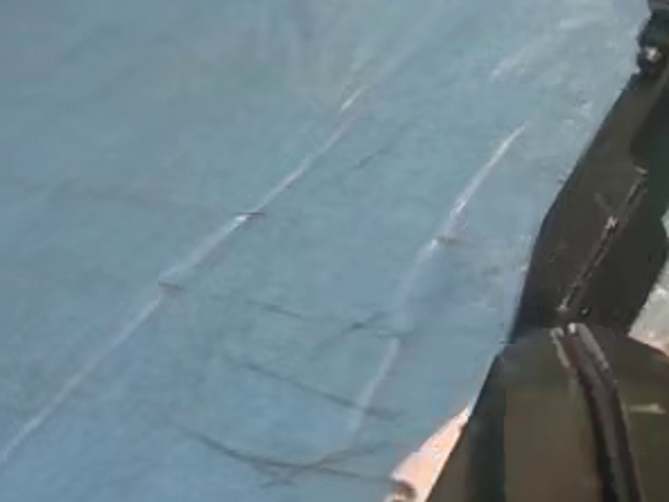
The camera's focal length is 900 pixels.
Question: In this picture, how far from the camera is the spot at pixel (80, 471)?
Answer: 8.0 inches

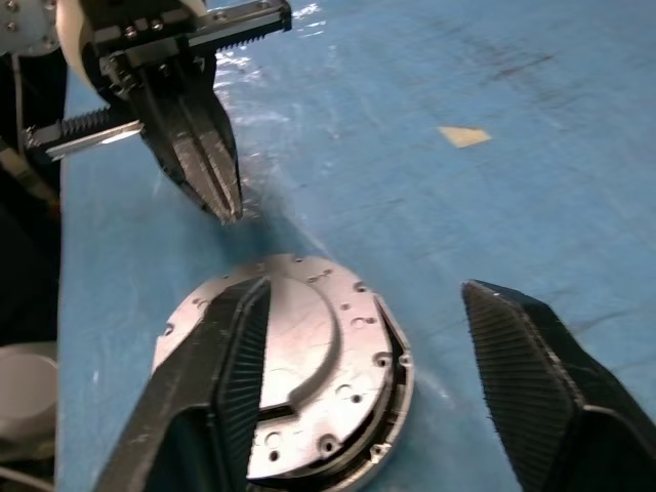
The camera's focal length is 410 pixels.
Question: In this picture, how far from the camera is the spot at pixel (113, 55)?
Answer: 6.2 inches

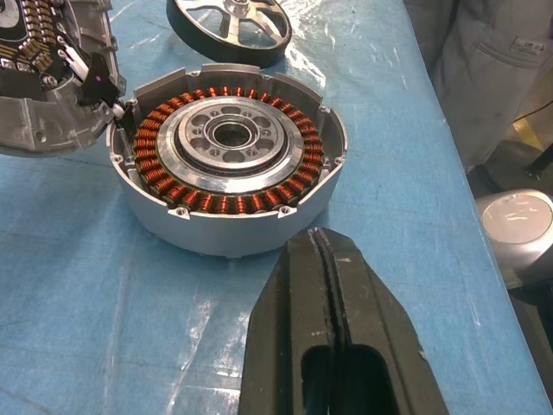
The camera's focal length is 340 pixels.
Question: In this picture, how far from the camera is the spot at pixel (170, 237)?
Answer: 4.9 inches

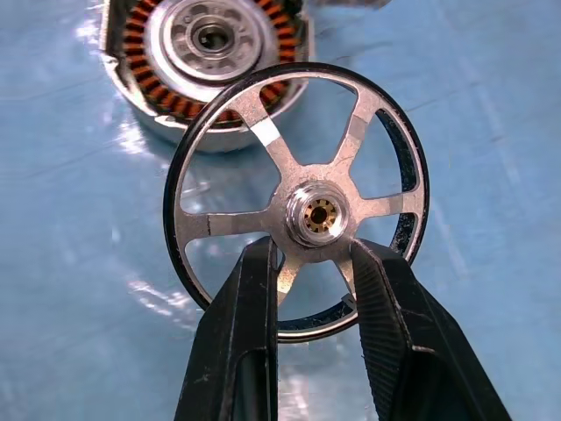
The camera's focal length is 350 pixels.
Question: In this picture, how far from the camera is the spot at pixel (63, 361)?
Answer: 5.6 inches

